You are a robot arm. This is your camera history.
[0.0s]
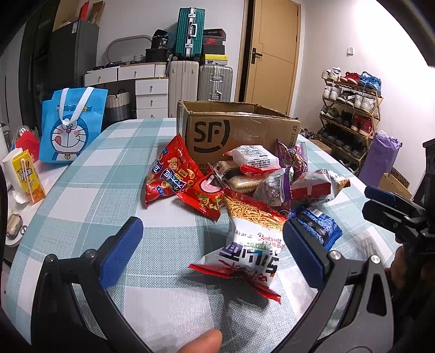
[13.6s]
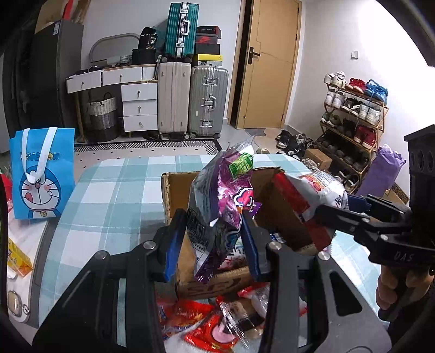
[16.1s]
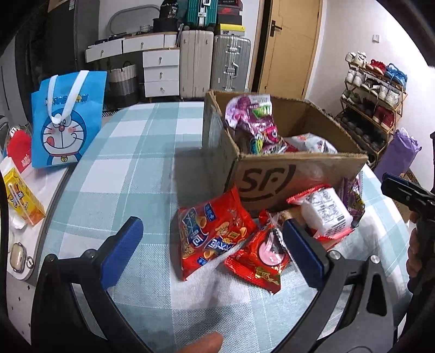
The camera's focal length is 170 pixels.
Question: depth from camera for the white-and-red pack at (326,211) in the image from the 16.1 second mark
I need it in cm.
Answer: 17.1 centimeters.

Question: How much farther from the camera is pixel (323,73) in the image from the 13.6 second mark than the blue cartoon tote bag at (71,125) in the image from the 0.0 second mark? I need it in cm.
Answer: 138.2 centimeters.

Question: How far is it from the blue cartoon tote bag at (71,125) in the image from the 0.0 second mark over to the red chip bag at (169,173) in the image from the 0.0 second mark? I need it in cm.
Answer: 57.5 centimeters.

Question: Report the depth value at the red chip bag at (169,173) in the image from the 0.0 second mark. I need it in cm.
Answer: 26.9 centimeters.

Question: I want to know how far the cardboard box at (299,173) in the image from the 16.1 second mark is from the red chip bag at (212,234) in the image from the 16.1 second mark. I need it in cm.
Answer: 12.8 centimeters.

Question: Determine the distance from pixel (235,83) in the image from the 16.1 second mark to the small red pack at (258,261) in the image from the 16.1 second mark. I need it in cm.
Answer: 215.1 centimeters.

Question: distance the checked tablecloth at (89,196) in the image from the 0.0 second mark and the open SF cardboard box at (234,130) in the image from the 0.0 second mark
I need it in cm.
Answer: 30.3 centimeters.

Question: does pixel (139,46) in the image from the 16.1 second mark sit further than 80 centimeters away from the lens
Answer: Yes.

